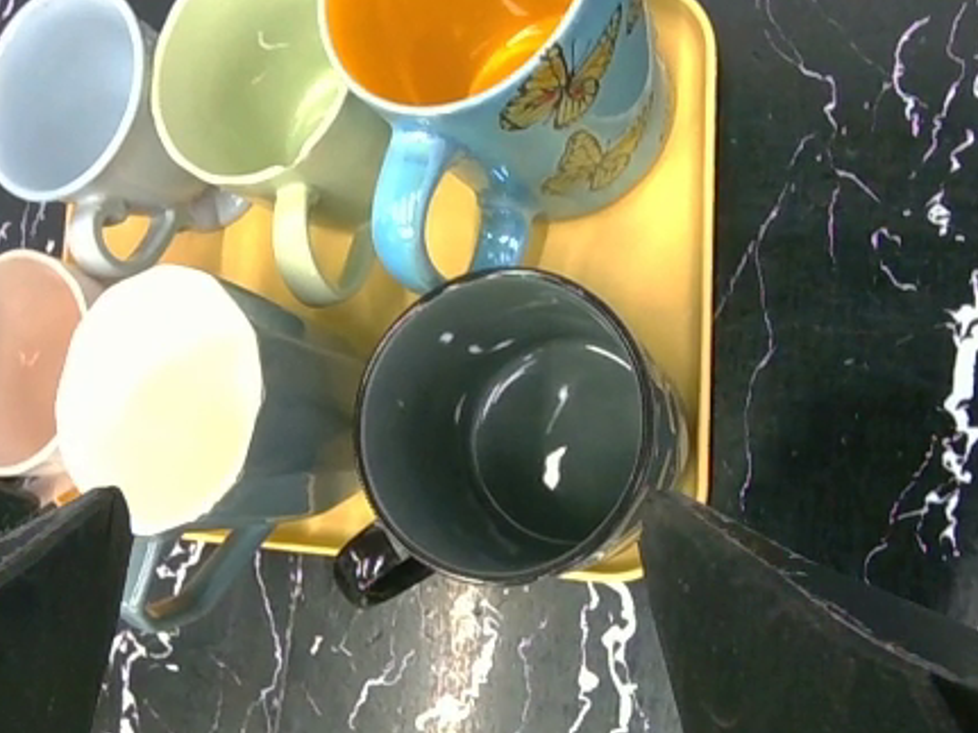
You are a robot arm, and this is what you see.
Which image half, right or left, should the arm drop a lid in so it shares a side with the part of the yellow tray at <638, 253>? Right
To separate the dark grey mug at <516, 427> from the gripper, is it good advice to move the dark grey mug at <516, 427> toward the camera image's right? Yes
Would cropping away the right half of the photo leave the part of the yellow tray at <638, 253> in it? No
